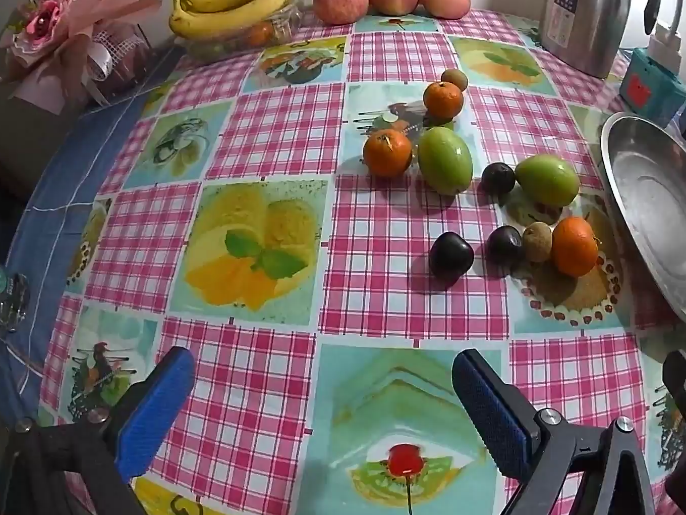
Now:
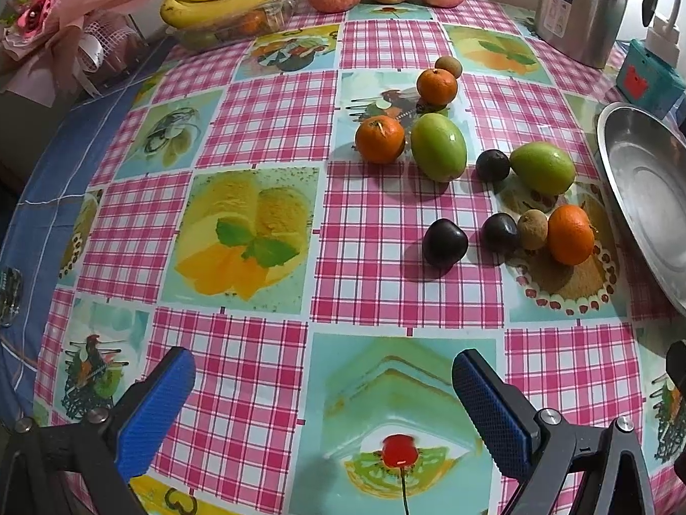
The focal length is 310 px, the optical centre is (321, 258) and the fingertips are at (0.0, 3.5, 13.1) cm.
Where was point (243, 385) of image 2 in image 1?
[251, 395]
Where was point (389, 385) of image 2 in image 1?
[396, 396]
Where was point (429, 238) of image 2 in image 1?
[435, 251]
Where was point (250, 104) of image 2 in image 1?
[258, 116]
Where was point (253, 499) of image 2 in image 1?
[260, 507]
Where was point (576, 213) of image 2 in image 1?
[580, 225]
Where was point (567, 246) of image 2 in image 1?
[571, 258]
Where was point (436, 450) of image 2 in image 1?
[441, 459]
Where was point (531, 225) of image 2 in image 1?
[536, 237]
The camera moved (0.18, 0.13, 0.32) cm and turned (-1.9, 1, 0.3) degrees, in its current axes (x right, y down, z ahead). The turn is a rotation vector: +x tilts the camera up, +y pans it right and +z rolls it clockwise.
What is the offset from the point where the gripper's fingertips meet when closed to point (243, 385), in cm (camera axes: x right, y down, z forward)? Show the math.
Match in image 1: (251, 395)
Lens distortion: too large to triangulate
Estimated depth ~ 17.8 cm
Right of the camera ~ -4.9 cm
Down from the camera ~ 8.0 cm
From the fingertips = (right, down, depth) - fingertips = (-4.9, 8.0, 17.8) - (0.0, 3.5, 13.1) = (-4.9, 4.5, 4.7) cm
Between the fingers? no
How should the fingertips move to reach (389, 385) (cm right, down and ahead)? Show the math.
Match in image 1: (396, 396)
Lens distortion: too large to triangulate
Estimated depth ~ 16.4 cm
Right of the camera ~ 3.9 cm
Down from the camera ~ 7.3 cm
From the fingertips = (right, down, depth) - fingertips = (3.9, 7.3, 16.4) - (0.0, 3.5, 13.1) = (3.9, 3.8, 3.3) cm
Between the fingers? no
